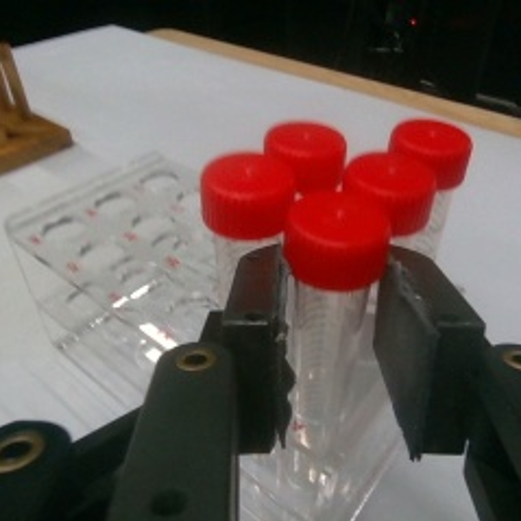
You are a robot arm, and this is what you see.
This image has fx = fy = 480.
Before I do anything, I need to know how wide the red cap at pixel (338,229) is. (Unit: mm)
Just about 17 mm.
